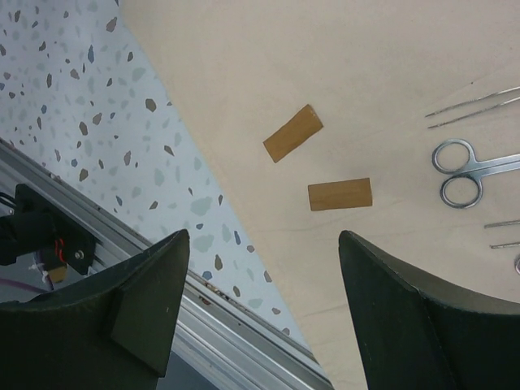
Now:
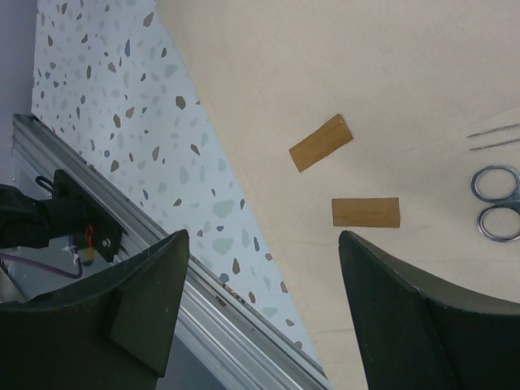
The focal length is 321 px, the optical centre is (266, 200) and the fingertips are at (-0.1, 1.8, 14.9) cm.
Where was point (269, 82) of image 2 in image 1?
[239, 79]
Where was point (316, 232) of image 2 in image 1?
[295, 219]
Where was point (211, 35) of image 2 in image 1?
[179, 37]
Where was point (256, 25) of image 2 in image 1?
[223, 25]
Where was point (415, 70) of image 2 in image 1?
[375, 60]
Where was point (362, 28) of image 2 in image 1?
[324, 24]
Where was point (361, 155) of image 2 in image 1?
[331, 141]
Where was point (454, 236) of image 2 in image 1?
[421, 207]
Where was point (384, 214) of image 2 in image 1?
[357, 194]
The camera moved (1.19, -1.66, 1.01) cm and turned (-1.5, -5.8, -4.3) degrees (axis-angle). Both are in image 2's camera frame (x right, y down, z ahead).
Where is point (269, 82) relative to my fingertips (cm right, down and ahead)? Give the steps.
Same point in image 1: (239, 79)
Lens distortion: small
Corrected for the turn = (239, 79) rotated by (1.5, 5.8, 4.3) degrees = (281, 69)
Parallax in y = 69 - 82 = -13 px
Pixels from centre = 69 - 200 = -131 px
Depth = (focal length · move down - pixels from centre · move ahead) / parallax = (321 · (-1.66) - (-131) · 1.01) / (-13) = (-532.86 - (-132.31)) / (-13) = -400.55 / (-13) = 30.8 cm
Right of the camera = (x - centre x) · depth / focal length = (269 - 266) · 30.8 / 321 = 0.3 cm
Down from the camera = (y - centre y) · depth / focal length = (82 - 200) · 30.8 / 321 = -11.3 cm
From the fingertips = (right, down, depth) - fingertips = (0.3, -11.3, 30.8) - (-0.1, 1.8, 14.9) = (0.4, -13.1, 15.9) cm
If I closed now, would that point be between the fingertips? no
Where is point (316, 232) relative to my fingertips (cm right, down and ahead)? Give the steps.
Same point in image 1: (295, 219)
Lens distortion: small
Corrected for the turn = (295, 219) rotated by (1.5, 5.8, 4.3) degrees = (327, 214)
Parallax in y = 214 - 232 = -18 px
Pixels from centre = 214 - 200 = 14 px
Depth = (focal length · move down - pixels from centre · move ahead) / parallax = (321 · (-1.66) - 14 · 1.01) / (-18) = (-532.86 - 14.14) / (-18) = -547 / (-18) = 30.4 cm
Right of the camera = (x - centre x) · depth / focal length = (316 - 266) · 30.4 / 321 = 4.7 cm
Down from the camera = (y - centre y) · depth / focal length = (232 - 200) · 30.4 / 321 = 3.0 cm
From the fingertips = (right, down, depth) - fingertips = (4.7, 3.0, 30.4) - (-0.1, 1.8, 14.9) = (4.8, 1.2, 15.5) cm
If I closed now, would that point be between the fingertips? no
